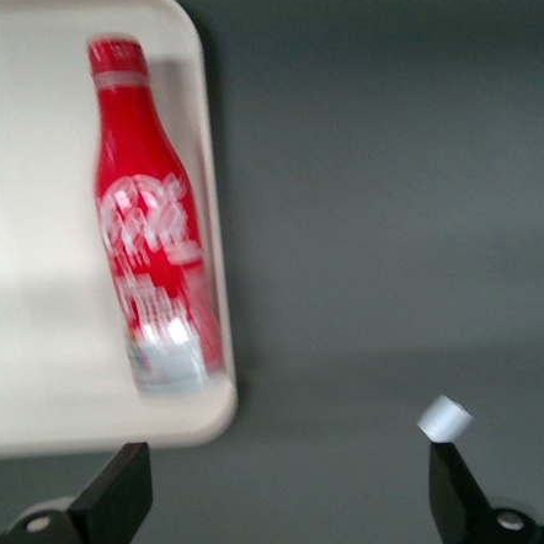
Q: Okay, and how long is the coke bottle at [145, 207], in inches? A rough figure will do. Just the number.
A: 7
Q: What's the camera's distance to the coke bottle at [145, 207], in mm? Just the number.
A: 243
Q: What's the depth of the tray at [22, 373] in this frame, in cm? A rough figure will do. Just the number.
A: 30
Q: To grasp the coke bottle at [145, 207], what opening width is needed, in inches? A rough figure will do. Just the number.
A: 2
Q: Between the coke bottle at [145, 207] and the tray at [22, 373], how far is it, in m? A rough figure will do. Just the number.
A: 0.15
